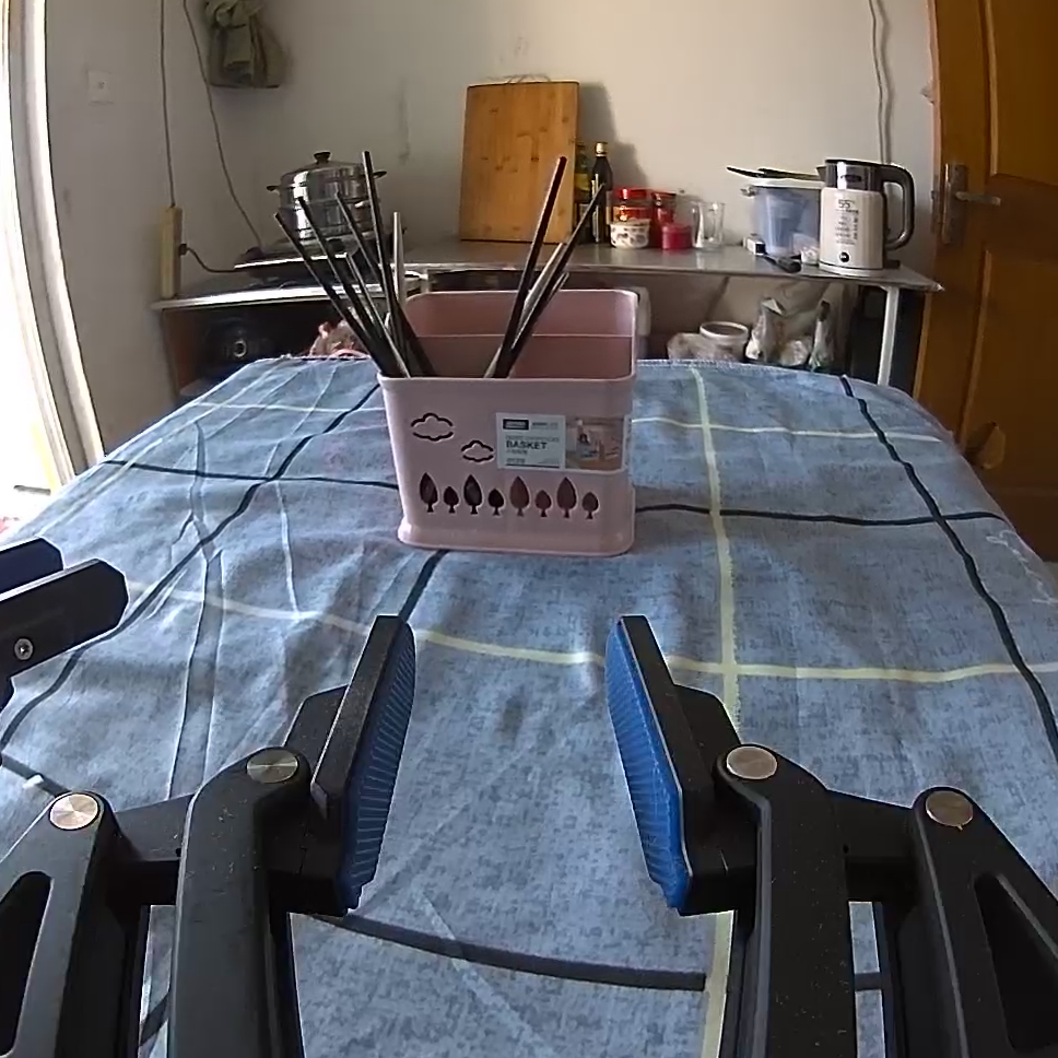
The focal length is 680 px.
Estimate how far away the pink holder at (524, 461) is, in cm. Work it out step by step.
Real size: about 14.0 cm
Opposite edges: (388, 420), (629, 423)
Size in pixels = sqrt((629 - 388)^2 + (423 - 420)^2) = 241 px
Depth = focal length * real size / size in pixels = 680 * 14.0 / 241 = 39.5 cm
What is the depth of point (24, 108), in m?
1.085
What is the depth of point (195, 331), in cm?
169.0
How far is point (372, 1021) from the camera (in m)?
0.157
